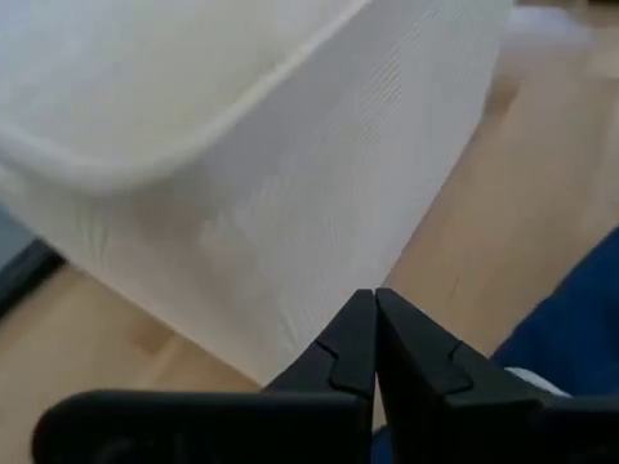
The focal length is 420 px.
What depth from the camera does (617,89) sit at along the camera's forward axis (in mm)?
420

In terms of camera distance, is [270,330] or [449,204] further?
[449,204]

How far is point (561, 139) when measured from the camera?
38.7 cm

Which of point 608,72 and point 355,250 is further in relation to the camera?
point 608,72

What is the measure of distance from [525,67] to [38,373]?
560 mm

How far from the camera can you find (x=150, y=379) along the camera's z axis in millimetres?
295

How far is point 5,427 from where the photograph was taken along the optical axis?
289mm

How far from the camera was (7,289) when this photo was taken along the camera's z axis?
1.145ft

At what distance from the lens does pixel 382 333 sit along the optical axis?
0.085m

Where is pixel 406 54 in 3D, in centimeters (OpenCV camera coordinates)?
(4.5, -8.3, 19.3)

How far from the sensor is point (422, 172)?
0.296m

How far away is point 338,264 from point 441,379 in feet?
0.529

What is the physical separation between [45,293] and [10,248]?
0.270ft

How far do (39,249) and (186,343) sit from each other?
180mm

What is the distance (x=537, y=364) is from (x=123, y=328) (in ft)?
0.941

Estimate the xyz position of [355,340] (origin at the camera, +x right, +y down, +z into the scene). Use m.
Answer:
(0.008, 0.020, 0.074)

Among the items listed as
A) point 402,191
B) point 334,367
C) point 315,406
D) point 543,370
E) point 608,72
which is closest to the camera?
point 315,406

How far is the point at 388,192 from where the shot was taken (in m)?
0.249

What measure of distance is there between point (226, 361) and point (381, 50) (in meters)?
0.220

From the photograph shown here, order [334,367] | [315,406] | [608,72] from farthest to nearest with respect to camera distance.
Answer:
[608,72]
[334,367]
[315,406]

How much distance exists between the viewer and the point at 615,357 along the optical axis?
0.597 feet

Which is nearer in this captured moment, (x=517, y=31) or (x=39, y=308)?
(x=39, y=308)

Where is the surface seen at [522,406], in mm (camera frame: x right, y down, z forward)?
(19, 15, 35)
